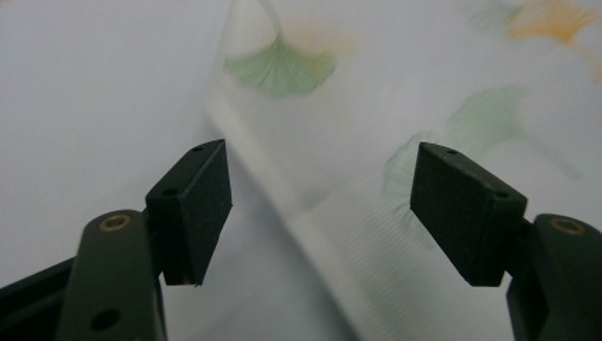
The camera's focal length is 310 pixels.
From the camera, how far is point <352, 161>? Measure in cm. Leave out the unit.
14.8
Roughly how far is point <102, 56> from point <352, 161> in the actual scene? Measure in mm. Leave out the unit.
157
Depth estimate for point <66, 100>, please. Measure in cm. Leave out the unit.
16.7
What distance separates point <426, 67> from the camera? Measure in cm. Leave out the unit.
16.7
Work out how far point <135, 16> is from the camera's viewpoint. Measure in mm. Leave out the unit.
190
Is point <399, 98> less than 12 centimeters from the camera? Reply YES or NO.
NO.
